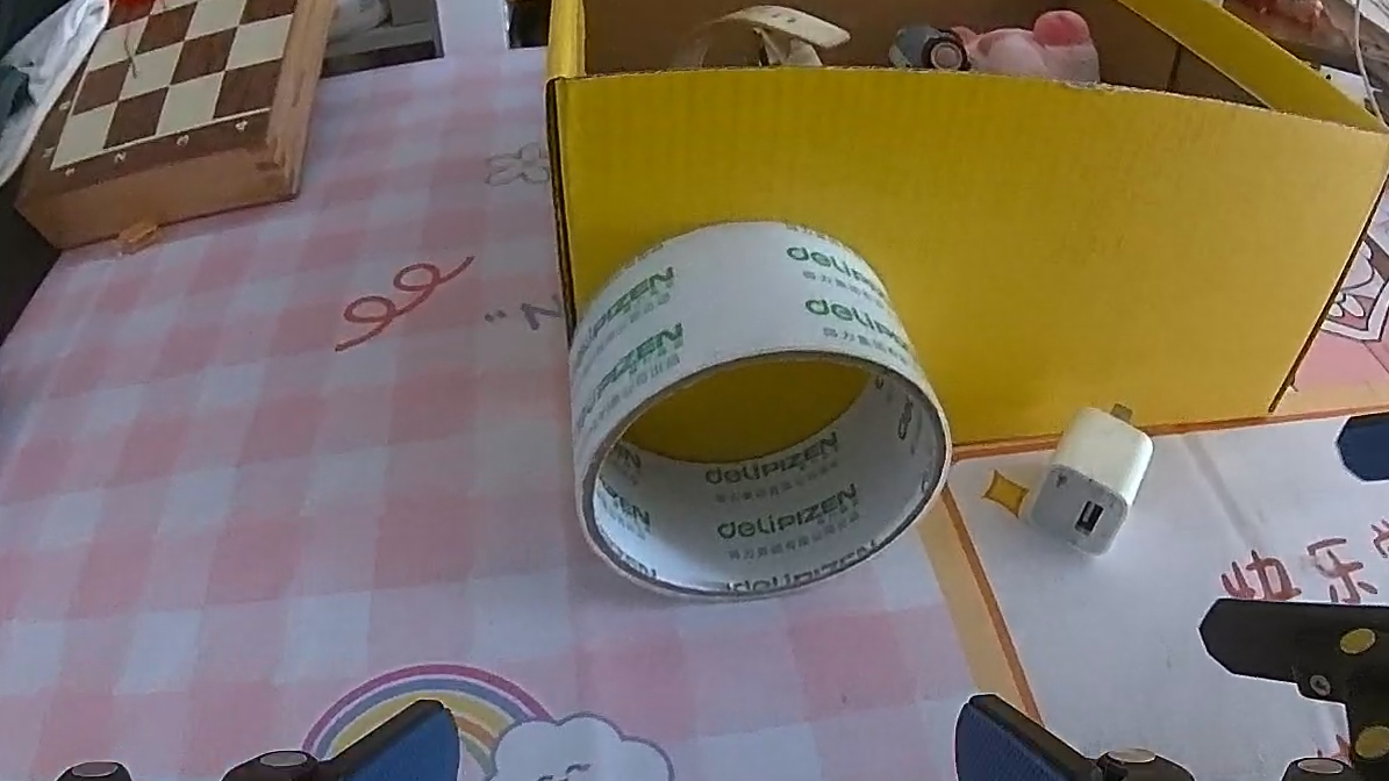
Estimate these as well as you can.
Input: Any idea how wide the tape roll @ column 717, row 298 is in metres?
Output: 0.072
Input: Range to the tape roll @ column 717, row 298 in metres?
Output: 0.167
Input: From this vantage point, how far off is the yellow box @ column 1144, row 241 in metres?
Output: 0.198
